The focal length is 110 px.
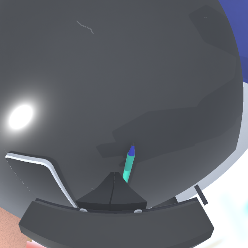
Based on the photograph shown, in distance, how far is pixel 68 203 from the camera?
14.4 cm

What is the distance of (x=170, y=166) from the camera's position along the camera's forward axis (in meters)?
0.13

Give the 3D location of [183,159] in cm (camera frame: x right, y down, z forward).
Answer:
(8.1, 4.8, 13.2)

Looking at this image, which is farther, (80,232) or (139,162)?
(139,162)

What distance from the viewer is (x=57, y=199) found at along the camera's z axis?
13.5cm

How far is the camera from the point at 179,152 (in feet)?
0.40

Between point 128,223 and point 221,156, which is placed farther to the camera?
point 221,156

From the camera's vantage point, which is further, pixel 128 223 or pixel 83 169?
pixel 83 169

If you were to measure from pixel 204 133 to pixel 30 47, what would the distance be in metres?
0.19

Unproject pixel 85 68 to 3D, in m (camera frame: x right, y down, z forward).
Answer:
(-0.025, -0.036, 0.064)

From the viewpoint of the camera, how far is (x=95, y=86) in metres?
0.07

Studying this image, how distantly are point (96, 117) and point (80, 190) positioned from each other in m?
0.12

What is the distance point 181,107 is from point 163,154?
0.184 feet

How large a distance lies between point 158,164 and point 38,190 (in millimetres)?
184

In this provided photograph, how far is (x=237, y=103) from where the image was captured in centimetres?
10.0

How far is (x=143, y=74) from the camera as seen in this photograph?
2.82 inches

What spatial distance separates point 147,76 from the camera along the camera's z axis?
0.238 feet

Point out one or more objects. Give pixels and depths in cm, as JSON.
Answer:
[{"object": "phone", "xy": [40, 178], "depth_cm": 10.2}, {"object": "pen", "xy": [129, 163], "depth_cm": 10.4}]
